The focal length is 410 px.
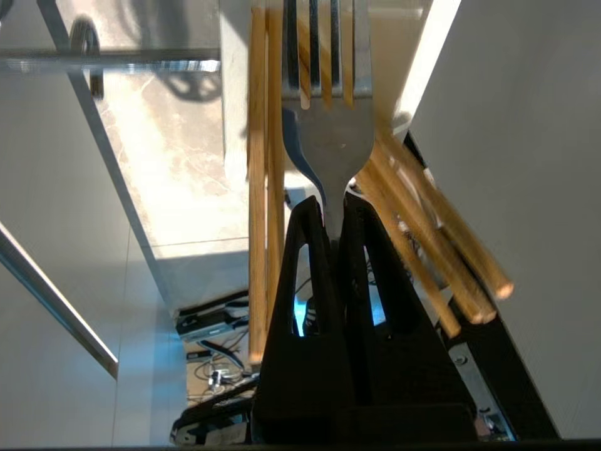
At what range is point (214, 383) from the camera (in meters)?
1.903

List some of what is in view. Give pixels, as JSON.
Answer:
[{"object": "silver fork", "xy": [330, 128]}, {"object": "wooden chopsticks", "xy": [266, 187]}]

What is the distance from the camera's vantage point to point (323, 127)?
0.378 feet

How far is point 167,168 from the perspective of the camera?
90.5cm

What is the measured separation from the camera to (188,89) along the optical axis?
76.9 cm

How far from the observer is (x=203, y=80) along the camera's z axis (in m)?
0.763

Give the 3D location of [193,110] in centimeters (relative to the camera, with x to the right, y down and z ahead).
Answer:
(-21.1, -22.7, 80.6)

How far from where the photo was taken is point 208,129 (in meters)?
0.846

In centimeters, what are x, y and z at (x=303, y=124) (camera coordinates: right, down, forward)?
(0.1, -2.8, 11.5)

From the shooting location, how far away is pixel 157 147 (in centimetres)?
85.8

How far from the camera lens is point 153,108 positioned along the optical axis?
0.785 meters
